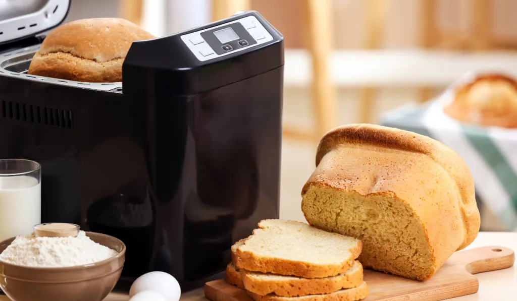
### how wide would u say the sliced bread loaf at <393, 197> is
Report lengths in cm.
To fit around the sliced bread loaf at <393, 197>, the fingers should spread 14.8 centimeters.

